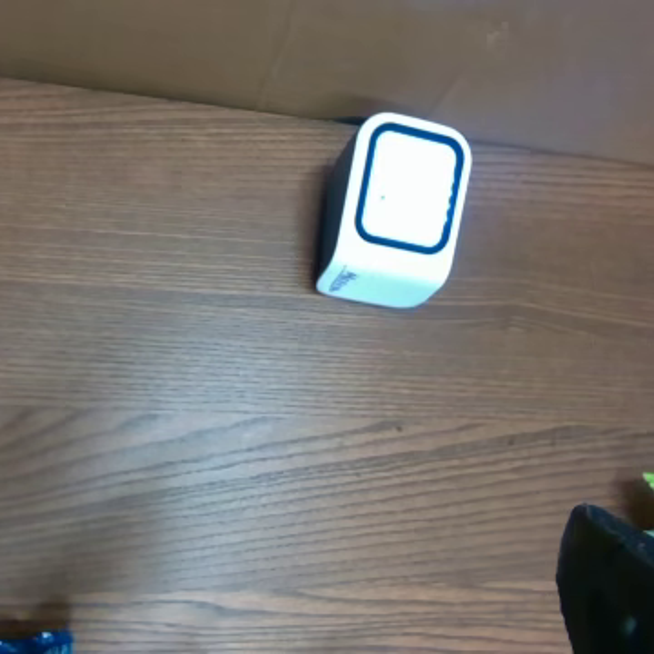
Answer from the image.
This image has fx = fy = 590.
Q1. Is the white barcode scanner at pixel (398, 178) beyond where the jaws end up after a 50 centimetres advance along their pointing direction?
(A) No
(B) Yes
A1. A

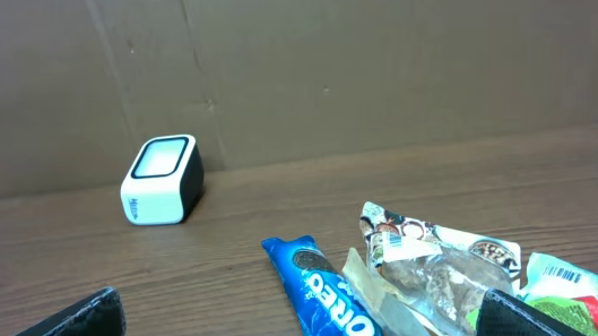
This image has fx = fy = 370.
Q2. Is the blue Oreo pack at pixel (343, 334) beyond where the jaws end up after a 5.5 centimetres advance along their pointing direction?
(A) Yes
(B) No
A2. A

